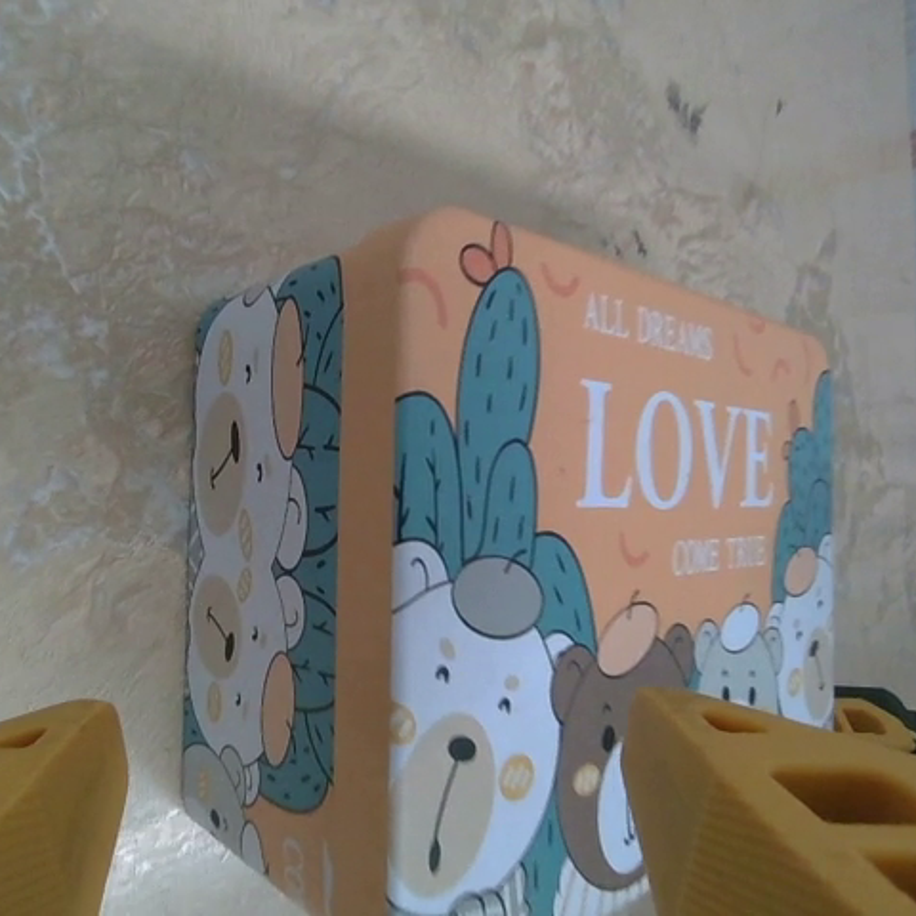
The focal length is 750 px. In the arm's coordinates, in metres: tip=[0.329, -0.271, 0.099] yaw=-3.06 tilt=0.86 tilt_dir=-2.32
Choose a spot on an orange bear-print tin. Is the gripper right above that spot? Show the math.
Orange bear-print tin: at (514, 476)
Going straight down, the gripper lands at: (116, 646)
Gap right in the image ≈ 0.040 m
Gap up in the image ≈ 0.034 m
Image right, in the arm's axes = (cos(yaw), sin(yaw)) = (cos(-3.06), sin(-3.06)) = (-0.997, -0.082)
Image up, in the arm's axes = (-sin(yaw), cos(yaw)) = (0.082, -0.997)
Move = gap right × image right + gap up × image up = 0.040 × (-0.997, -0.082) + 0.034 × (0.082, -0.997) = (-0.037, -0.037) m
New position = tip + move = (0.329, -0.271) + (-0.037, -0.037) = (0.292, -0.308) m
Length of the move = √((-0.037)² + (-0.037)²) = 0.052 m
Lined up (within 0.02 m)? 0.052 ≥ 0.02, so no
